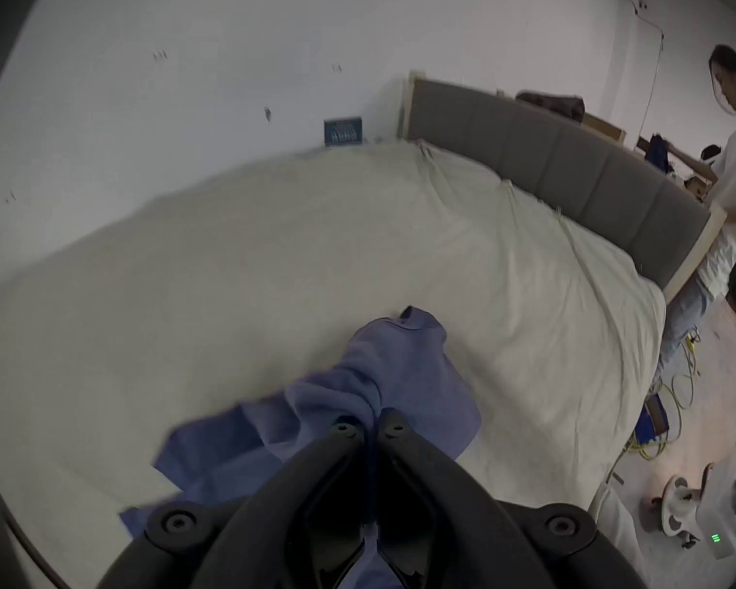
Estimate the camera's range to the spot at (525, 157).

The depth is 668 mm.

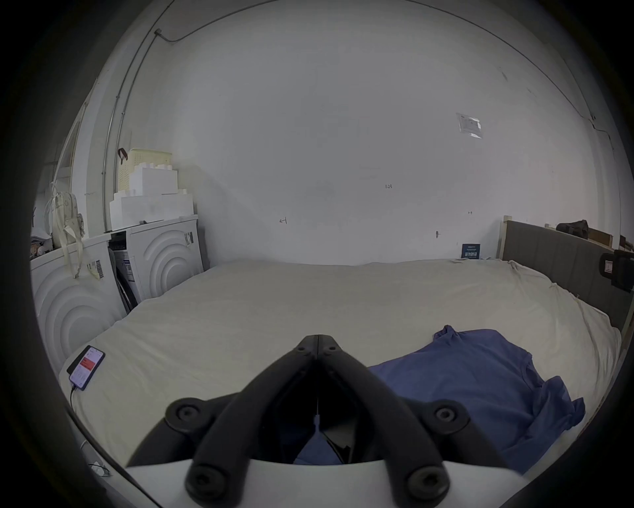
Estimate the camera's range to the spot at (313, 201).

The depth is 1096 mm.

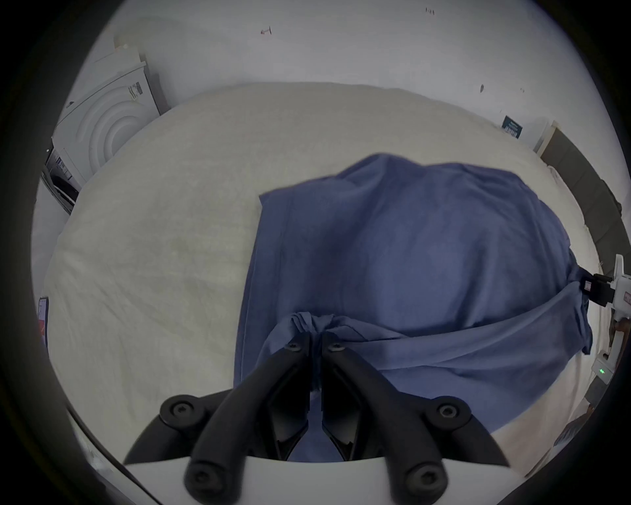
Estimate the camera's range to the spot at (223, 132).

The depth is 253 mm.

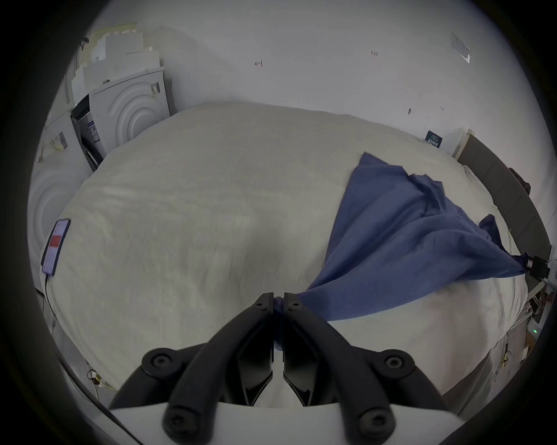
Estimate the camera's range to the spot at (318, 133).

The depth is 477 mm.

